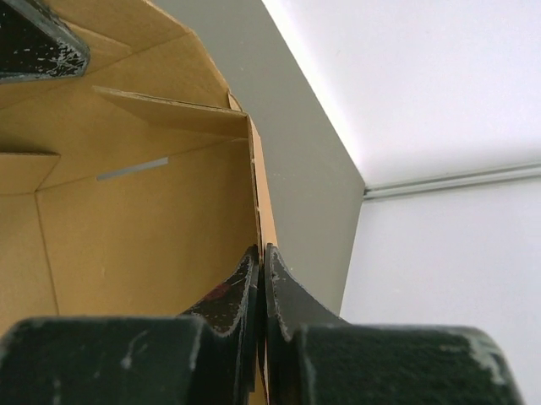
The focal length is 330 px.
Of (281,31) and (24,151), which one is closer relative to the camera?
(24,151)

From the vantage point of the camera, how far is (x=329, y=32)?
555 millimetres

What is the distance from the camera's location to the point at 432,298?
0.586 meters

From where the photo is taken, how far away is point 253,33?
48.5cm

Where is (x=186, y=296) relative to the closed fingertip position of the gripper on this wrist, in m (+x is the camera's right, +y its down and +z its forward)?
(-0.046, 0.034, 0.048)

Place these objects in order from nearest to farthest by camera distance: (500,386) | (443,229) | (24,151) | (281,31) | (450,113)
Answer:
(500,386) < (24,151) < (281,31) < (450,113) < (443,229)

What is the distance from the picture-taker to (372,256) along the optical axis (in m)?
0.709

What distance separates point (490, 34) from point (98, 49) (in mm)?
569

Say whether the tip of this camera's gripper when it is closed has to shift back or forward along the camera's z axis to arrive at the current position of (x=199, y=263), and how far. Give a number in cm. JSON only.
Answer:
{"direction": "forward", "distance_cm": 4.8}

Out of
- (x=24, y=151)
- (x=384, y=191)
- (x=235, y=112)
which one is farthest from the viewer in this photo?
(x=384, y=191)

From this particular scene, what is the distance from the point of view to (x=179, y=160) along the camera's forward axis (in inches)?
7.90

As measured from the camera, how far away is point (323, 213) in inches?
23.27

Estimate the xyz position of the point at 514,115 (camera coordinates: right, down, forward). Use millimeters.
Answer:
(427, -158, 572)

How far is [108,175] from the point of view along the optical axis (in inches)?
8.38

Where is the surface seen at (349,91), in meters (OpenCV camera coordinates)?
(0.151, -0.218, 0.630)

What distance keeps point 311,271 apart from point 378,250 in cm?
24.6

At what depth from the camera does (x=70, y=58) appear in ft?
0.394

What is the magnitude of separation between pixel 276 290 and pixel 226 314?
0.021 metres

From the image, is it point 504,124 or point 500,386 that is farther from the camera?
point 504,124

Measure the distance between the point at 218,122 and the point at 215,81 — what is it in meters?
0.025

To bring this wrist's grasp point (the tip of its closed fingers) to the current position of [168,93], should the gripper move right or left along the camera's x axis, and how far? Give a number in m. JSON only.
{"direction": "left", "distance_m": 0.043}

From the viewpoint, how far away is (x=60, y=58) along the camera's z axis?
0.118 m

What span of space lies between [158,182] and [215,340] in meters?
0.179

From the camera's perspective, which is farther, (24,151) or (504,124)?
(504,124)

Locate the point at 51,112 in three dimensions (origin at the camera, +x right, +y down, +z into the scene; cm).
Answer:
(-10.9, -4.6, 16.3)

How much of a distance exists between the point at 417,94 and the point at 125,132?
56.1 centimetres

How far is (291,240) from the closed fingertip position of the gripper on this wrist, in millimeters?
354
